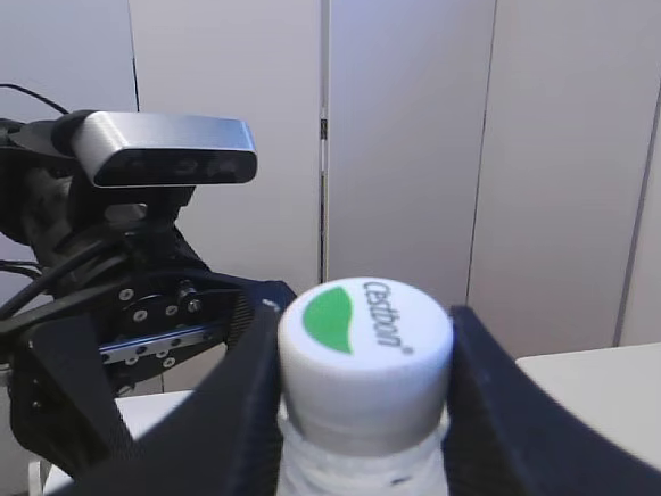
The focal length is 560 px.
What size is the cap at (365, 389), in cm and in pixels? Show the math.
Real size ≈ 3.4 cm
Edges: (365, 278), (365, 455)
Size in the image = 455 − 278 = 177 px
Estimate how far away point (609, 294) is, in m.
1.66
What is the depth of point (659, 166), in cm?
147.7
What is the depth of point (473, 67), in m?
1.41
